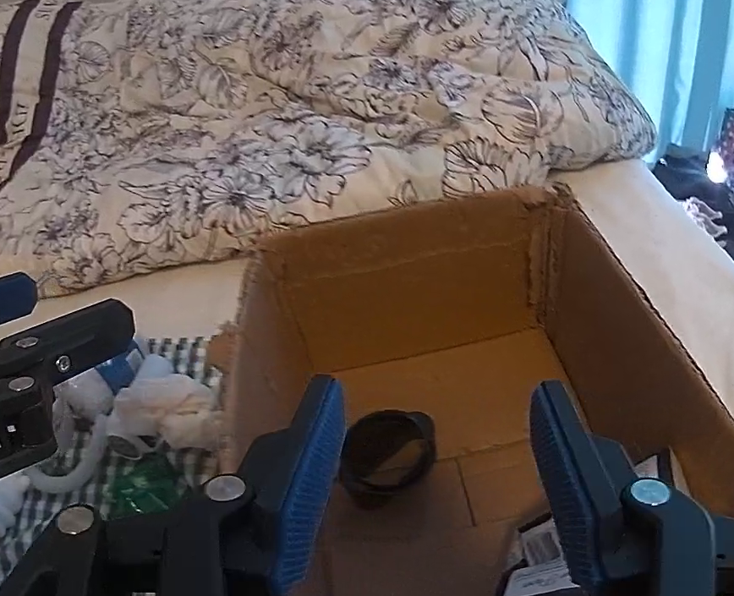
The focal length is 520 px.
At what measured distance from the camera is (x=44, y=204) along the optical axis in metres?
0.627

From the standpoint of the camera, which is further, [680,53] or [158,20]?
[680,53]

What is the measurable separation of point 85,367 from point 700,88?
1.779 m

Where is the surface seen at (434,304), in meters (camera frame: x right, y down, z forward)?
(0.051, 0.005, 0.393)

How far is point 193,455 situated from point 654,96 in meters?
1.569

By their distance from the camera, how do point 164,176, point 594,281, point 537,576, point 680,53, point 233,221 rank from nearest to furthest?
point 537,576 → point 594,281 → point 233,221 → point 164,176 → point 680,53

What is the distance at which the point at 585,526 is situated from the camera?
7.5 cm

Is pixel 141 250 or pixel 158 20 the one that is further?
pixel 158 20

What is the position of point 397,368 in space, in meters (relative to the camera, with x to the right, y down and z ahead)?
(0.024, 0.057, 0.423)

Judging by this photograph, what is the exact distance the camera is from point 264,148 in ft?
1.986

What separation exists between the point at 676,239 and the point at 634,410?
30.0cm

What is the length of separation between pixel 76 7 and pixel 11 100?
0.265 m

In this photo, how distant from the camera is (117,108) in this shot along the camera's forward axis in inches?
29.91

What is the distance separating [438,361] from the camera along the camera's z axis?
42.2 centimetres

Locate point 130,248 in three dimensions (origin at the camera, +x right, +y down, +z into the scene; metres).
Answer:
(-0.273, -0.051, 0.556)

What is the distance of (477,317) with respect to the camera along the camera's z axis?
1.338 ft

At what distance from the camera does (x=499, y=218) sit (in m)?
0.347

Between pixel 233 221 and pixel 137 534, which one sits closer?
pixel 137 534

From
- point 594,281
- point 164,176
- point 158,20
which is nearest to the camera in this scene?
point 594,281

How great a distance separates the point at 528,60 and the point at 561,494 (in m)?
0.614

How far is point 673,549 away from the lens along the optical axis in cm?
6.2

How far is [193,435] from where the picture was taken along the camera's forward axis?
366 mm

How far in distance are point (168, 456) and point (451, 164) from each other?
39.0 cm
